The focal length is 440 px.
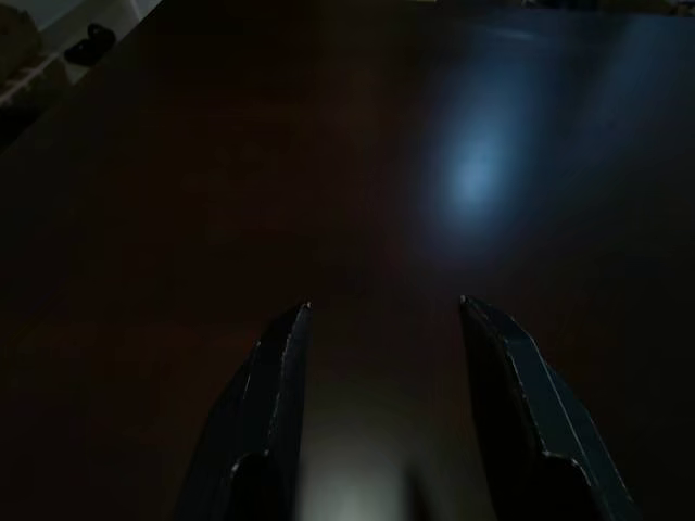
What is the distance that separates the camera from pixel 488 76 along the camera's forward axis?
397 millimetres

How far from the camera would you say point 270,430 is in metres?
0.068

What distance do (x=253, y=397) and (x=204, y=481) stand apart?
0.015 meters

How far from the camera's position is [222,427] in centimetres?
7.0

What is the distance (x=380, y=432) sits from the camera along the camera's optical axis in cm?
15.6

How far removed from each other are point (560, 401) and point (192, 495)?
0.058 meters

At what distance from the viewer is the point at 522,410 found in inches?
2.82

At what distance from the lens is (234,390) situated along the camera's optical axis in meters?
0.077

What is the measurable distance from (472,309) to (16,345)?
18.5cm

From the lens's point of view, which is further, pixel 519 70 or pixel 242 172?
pixel 519 70

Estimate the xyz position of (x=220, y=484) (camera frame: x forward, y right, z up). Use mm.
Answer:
(62, -18, -32)

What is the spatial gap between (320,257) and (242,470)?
0.161m

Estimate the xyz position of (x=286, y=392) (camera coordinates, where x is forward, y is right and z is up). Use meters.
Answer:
(0.078, -0.011, -0.024)

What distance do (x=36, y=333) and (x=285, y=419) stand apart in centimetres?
16.2

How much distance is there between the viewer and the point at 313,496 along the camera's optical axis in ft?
0.469

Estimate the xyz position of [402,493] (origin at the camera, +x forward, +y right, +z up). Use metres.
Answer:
(0.143, 0.017, -0.076)

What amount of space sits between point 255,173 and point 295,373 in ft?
0.677

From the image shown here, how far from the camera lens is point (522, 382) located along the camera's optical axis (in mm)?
75

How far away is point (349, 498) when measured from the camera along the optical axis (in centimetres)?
14.2
